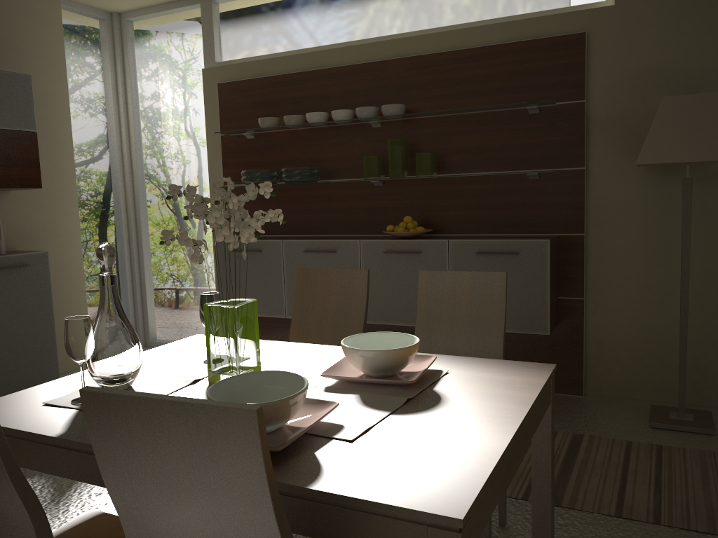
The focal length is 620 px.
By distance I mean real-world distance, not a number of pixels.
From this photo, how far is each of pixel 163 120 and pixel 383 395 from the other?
176 inches

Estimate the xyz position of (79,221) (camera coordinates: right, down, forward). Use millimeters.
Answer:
(-2277, -391, 5068)

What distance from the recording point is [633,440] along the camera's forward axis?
3.26 metres

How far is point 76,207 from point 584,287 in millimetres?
3924

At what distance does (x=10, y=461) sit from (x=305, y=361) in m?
1.02

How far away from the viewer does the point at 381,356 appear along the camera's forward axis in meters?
1.72

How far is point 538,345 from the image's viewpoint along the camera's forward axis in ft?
13.3

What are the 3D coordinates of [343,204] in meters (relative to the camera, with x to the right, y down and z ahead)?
(-0.12, -0.48, 4.57)

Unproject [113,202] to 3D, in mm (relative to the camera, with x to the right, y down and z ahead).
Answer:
(-2183, -595, 5524)

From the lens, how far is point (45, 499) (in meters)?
2.84

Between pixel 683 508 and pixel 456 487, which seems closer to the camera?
pixel 456 487

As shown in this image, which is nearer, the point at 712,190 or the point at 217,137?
the point at 712,190

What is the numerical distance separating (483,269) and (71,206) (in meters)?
3.33

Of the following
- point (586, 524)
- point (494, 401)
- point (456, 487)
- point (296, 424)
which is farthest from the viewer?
point (586, 524)

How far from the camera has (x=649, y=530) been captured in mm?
2409

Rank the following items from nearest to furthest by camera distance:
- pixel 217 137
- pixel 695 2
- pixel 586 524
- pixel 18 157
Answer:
pixel 586 524 → pixel 695 2 → pixel 18 157 → pixel 217 137

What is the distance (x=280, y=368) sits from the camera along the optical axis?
1.98 metres

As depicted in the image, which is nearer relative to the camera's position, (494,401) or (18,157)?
(494,401)

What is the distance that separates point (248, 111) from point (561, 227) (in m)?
2.51

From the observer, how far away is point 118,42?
545 centimetres

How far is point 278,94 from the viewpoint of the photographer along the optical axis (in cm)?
470

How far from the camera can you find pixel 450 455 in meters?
1.28

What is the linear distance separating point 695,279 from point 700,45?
134 cm
